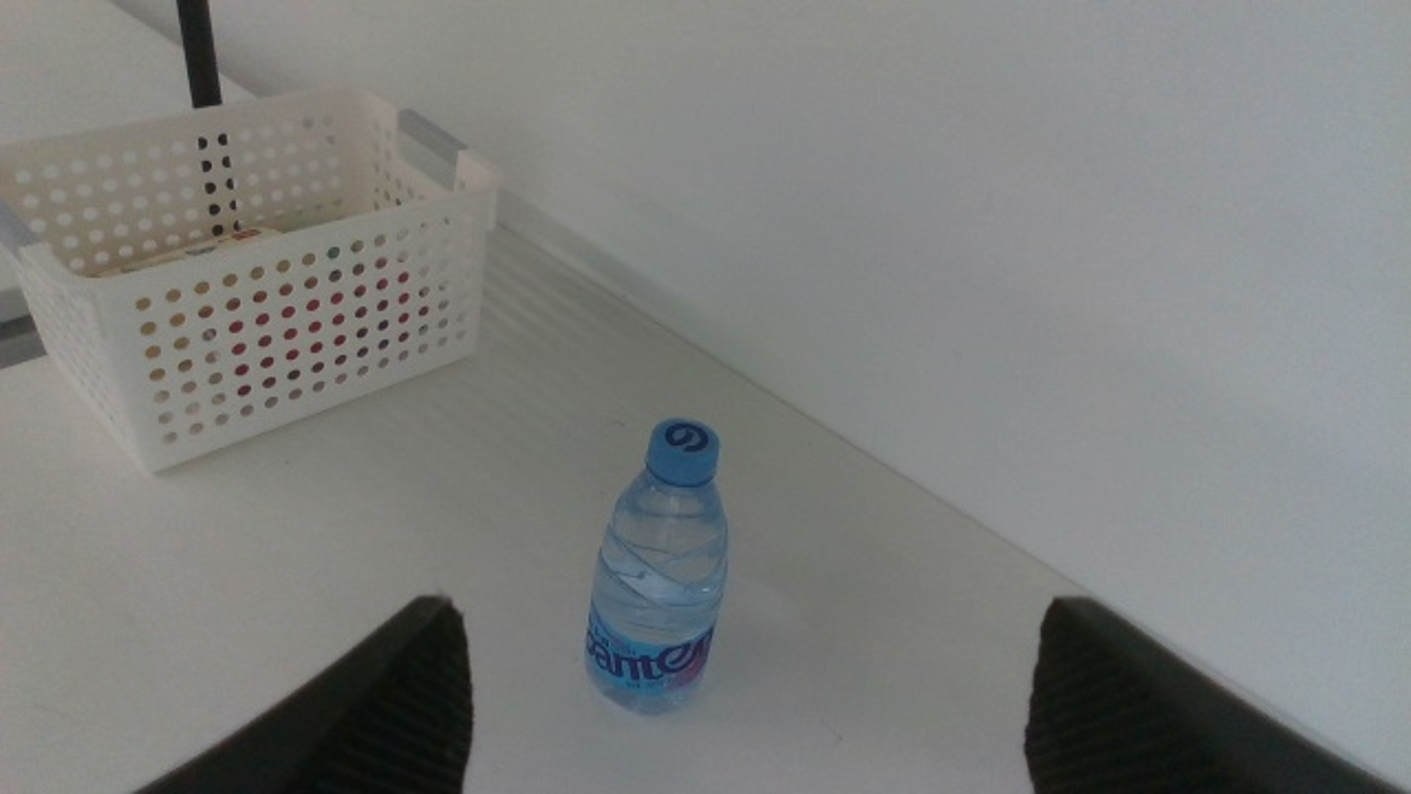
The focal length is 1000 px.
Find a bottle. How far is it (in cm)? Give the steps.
Position in the image: (655, 583)
Endpoints: (598, 552), (726, 576)
Size in pixels = sqrt((726 - 598)^2 + (576 - 552)^2) = 130 px
Actual size: about 6.2 cm
Distance from the camera = focal length * actual size / size in pixels = 1000 * 6.2 / 130 = 47.7 cm
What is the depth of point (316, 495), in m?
0.614
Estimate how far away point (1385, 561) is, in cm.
51.0
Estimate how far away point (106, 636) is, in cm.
51.2
